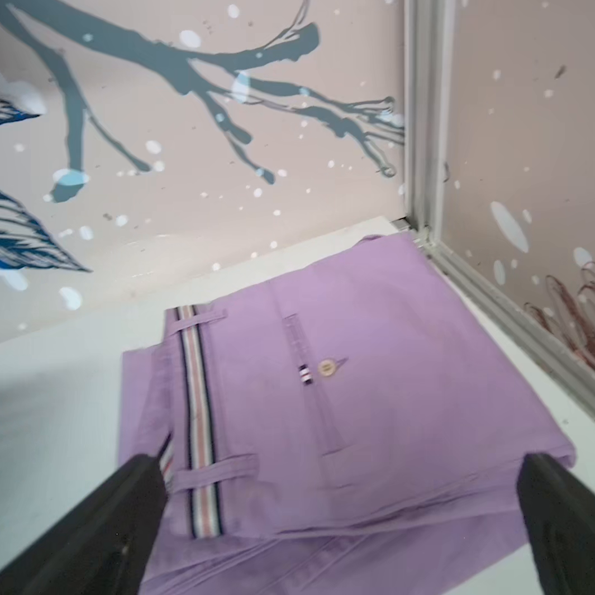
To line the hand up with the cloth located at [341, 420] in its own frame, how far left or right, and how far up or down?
0.2 cm right / 13.2 cm down
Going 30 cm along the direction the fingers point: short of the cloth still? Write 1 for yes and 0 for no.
0
